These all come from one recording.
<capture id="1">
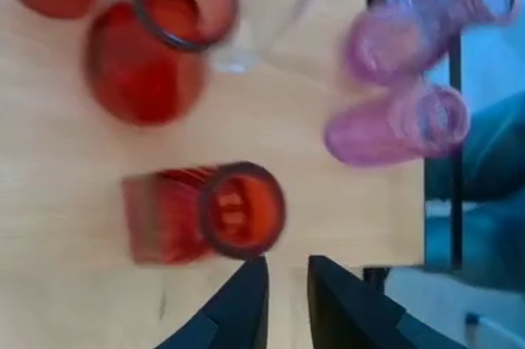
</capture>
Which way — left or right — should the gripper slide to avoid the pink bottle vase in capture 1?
left
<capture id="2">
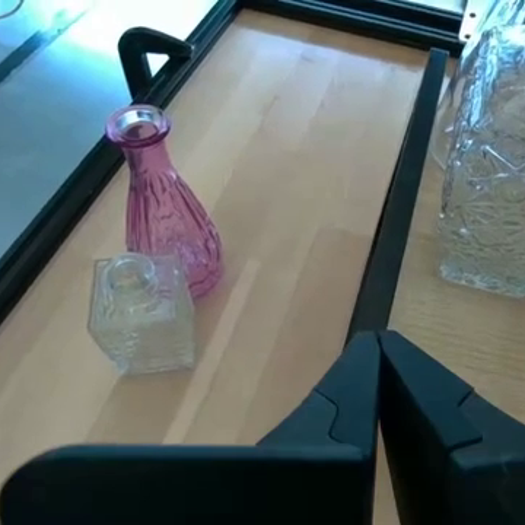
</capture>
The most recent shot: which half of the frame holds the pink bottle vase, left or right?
left
